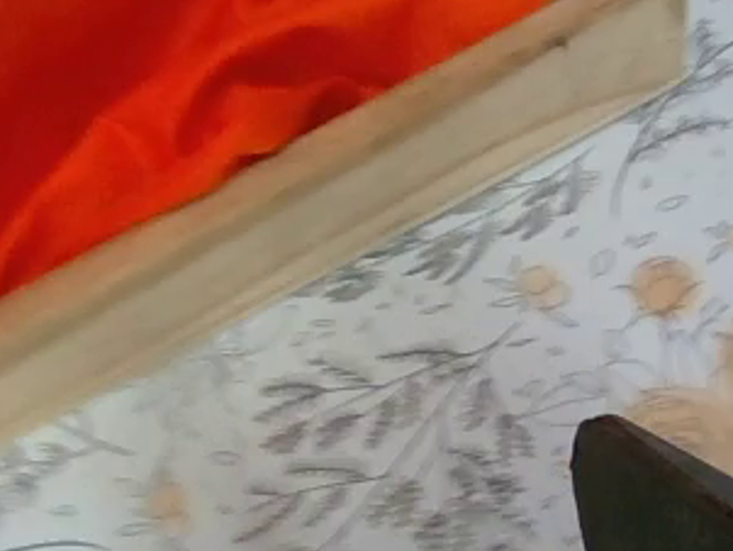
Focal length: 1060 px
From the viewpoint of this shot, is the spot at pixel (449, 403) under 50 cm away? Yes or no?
yes
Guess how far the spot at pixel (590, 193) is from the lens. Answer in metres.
0.354 m
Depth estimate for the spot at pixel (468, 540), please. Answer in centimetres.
30.4 cm
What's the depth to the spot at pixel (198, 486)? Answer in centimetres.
33.0 cm
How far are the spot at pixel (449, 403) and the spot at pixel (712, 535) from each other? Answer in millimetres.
223 mm
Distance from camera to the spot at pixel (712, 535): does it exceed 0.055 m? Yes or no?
yes
